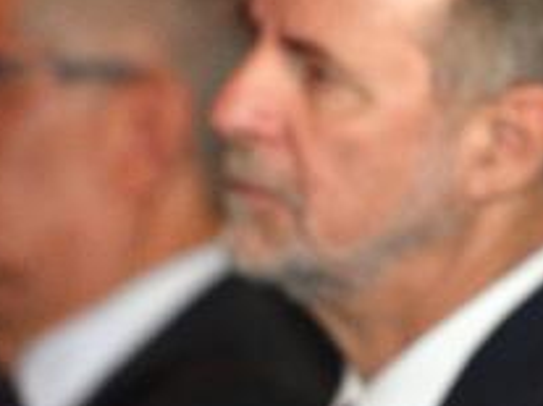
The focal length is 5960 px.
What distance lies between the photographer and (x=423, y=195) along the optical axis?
515 cm

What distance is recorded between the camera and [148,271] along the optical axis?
21.2 feet

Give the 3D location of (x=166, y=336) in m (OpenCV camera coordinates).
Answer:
(-0.11, 0.14, 6.15)

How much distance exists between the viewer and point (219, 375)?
598 centimetres

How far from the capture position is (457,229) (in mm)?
5169

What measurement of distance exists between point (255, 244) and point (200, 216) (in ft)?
3.87

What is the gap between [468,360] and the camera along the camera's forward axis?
5.02 metres

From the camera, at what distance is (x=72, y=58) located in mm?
6482

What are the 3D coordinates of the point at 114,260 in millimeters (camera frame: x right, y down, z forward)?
(-169, 62, 6433)

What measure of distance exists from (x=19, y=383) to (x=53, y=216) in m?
0.21

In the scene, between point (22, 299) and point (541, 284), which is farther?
point (22, 299)

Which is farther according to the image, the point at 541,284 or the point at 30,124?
the point at 30,124

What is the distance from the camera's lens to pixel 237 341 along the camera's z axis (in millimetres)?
6123

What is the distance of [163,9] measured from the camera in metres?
6.45

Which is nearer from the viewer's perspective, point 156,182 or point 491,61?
point 491,61

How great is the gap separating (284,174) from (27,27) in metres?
1.31

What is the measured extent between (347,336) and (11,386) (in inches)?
53.1

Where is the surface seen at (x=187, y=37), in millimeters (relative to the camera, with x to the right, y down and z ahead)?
(-91, -179, 6450)

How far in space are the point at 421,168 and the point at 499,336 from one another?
0.73 feet

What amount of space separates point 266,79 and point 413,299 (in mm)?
238

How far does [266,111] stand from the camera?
5238mm
